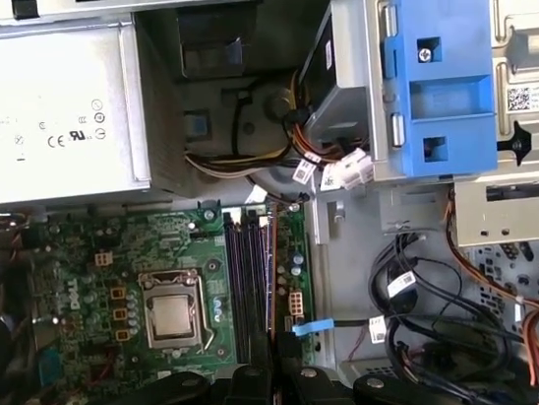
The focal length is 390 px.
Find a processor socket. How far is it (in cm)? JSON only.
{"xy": [175, 312], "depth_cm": 33.0}
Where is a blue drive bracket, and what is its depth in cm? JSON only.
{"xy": [437, 49], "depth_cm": 17.2}
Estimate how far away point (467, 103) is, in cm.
17.5
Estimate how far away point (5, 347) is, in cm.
25.5
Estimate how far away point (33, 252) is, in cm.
32.6
